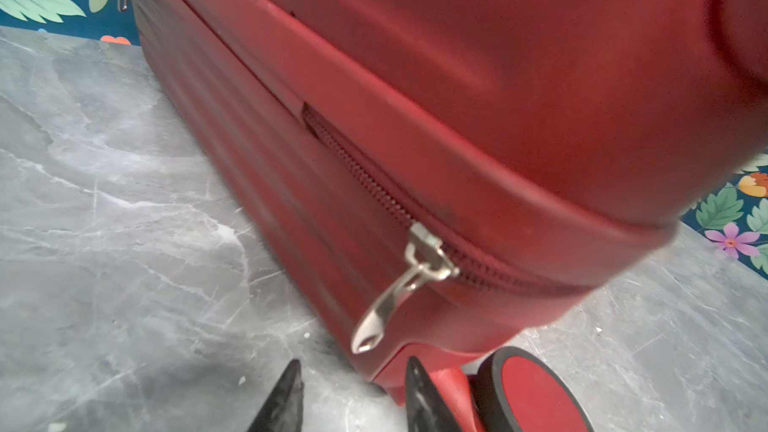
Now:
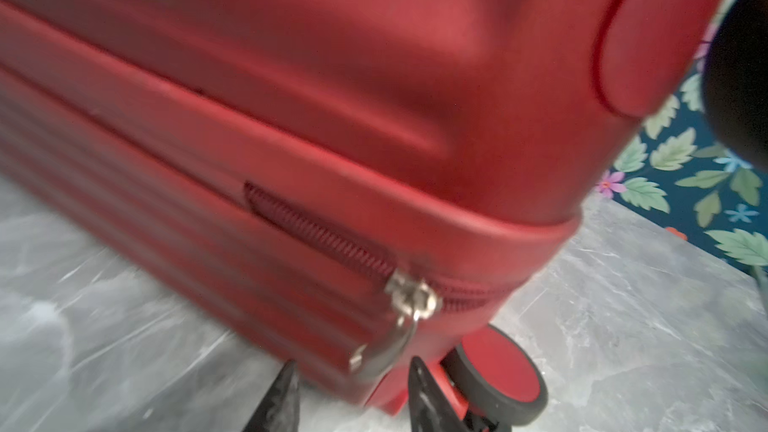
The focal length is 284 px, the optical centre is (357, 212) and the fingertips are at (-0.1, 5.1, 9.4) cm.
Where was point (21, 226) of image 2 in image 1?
[204, 163]
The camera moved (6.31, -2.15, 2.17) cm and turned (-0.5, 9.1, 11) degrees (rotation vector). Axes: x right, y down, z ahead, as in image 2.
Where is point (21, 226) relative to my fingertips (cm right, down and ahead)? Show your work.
Same point in image 1: (204, 163)
Lens distortion: small
Corrected for the turn = (204, 163) rotated by (0.5, -9.1, -11) degrees = (132, 193)
Parallax in x = 132 - 21 = 111 px
Pixels from centre = 132 - 357 = -225 px
Depth = (focal length * move right - pixels from centre * move ahead) / parallax = (284 * 6.31 - (-225) * 2.17) / 111 = (1792.04 - (-488.25)) / 111 = 2280.29 / 111 = 20.5 cm
Right of the camera = (x - centre x) * depth / focal length = (21 - 357) * 20.5 / 284 = -24.3 cm
Down from the camera = (y - centre y) * depth / focal length = (226 - 212) * 20.5 / 284 = 1.0 cm
From the fingertips = (right, down, depth) - fingertips = (-24.3, 1.0, 20.5) - (-0.1, 5.1, 9.4) = (-24.2, -4.1, 11.1) cm
Between the fingers? no
